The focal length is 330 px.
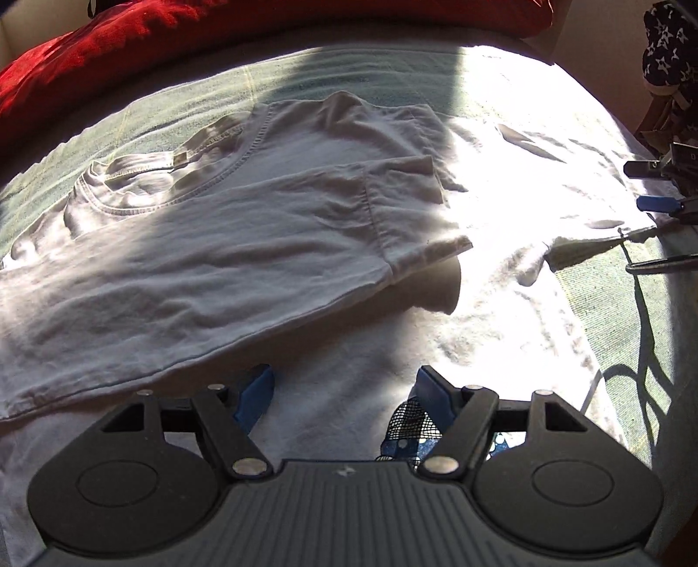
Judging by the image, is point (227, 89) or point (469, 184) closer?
point (469, 184)

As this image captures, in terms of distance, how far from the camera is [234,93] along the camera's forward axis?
284 millimetres

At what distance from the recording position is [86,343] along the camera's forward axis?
6.13 inches

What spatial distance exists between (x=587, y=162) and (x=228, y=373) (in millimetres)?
390

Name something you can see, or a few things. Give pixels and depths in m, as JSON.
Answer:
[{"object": "white T-shirt", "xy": [244, 227], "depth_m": 0.192}]

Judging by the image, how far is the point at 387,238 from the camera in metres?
0.185

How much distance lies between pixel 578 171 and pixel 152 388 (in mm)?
397

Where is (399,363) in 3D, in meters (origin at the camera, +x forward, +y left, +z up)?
(0.160, -0.027, -0.035)

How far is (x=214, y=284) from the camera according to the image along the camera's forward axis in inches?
6.79

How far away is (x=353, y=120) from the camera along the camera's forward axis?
0.235m

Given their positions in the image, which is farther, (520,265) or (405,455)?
(520,265)

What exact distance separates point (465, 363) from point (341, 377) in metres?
0.066

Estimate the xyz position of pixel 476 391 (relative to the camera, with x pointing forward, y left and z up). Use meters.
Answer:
(0.095, -0.042, -0.031)

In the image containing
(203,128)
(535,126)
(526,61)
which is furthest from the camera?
(526,61)

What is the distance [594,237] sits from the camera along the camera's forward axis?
203 mm

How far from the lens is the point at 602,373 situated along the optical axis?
0.159 m

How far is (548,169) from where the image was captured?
24.3 centimetres

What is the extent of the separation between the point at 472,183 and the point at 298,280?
0.141m
